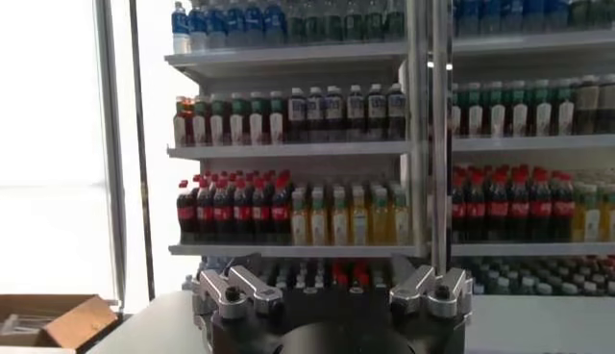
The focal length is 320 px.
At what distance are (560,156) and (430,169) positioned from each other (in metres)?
0.827

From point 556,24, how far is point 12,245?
10.063 feet

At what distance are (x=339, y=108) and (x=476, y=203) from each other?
0.571 m

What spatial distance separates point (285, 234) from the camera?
1151mm

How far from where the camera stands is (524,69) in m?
1.326

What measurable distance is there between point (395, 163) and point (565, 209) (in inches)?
24.79

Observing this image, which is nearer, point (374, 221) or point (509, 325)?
point (509, 325)

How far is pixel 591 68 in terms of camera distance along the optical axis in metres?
1.324

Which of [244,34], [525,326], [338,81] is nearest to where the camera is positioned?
[525,326]

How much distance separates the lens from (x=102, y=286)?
200.3cm

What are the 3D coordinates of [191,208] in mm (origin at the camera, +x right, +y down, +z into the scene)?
(-424, 96, 1159)

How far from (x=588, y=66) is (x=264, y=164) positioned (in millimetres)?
1444

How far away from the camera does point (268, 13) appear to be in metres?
1.169

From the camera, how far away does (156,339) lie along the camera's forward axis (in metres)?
0.462

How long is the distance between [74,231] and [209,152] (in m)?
1.454

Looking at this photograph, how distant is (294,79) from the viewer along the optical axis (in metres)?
1.434

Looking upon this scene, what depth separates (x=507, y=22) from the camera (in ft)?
3.559

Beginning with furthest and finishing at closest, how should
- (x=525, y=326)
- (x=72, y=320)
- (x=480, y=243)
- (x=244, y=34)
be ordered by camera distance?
(x=72, y=320), (x=244, y=34), (x=480, y=243), (x=525, y=326)

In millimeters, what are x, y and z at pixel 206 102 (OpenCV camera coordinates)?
(-374, -293, 1166)

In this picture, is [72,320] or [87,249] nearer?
[72,320]

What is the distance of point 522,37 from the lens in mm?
1071

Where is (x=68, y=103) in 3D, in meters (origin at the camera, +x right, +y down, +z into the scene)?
(-1.434, -0.471, 1.886)

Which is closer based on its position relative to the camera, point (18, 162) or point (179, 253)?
point (179, 253)
